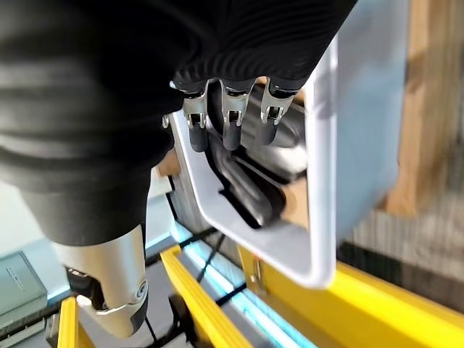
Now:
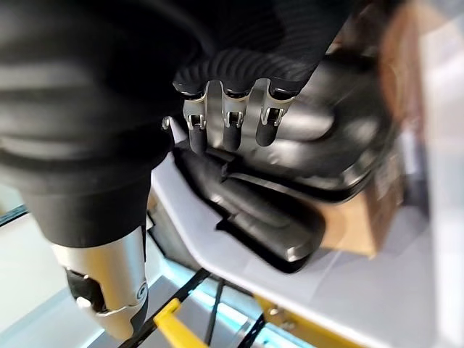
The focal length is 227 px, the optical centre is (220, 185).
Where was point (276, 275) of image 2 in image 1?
[250, 232]
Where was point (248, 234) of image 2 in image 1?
[240, 202]
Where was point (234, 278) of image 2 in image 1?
[222, 229]
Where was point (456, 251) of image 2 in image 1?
[313, 212]
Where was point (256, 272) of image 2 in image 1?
[238, 229]
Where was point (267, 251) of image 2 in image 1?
[248, 216]
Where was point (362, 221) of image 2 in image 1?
[305, 204]
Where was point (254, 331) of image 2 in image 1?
[234, 294]
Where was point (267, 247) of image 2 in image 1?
[249, 213]
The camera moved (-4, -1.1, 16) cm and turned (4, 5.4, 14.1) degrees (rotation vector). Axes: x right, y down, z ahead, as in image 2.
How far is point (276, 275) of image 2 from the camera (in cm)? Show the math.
Same point in image 1: (250, 232)
Lens distortion: small
With the camera's turn undone = (250, 232) rotated by (-4, -5.4, -14.1) degrees = (241, 242)
Parallax in x = 241 - 276 = -35 px
Pixels from centre = 241 - 220 = 21 px
Depth = (focal length * move right - pixels from centre * move ahead) / parallax = (227 * (-4) - 21 * 16) / (-35) = (-908 - 336) / (-35) = -1244 / (-35) = 35.5 cm
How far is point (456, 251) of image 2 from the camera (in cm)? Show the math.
Same point in image 1: (313, 212)
Lens distortion: small
With the camera's turn undone = (313, 212) rotated by (-4, -5.4, -14.1) degrees = (295, 206)
Parallax in x = 295 - 456 = -161 px
Pixels from centre = 295 - 220 = 75 px
Depth = (focal length * move right - pixels from centre * move ahead) / parallax = (227 * (-4) - 75 * 16) / (-161) = (-908 - 1200) / (-161) = -2108 / (-161) = 13.1 cm
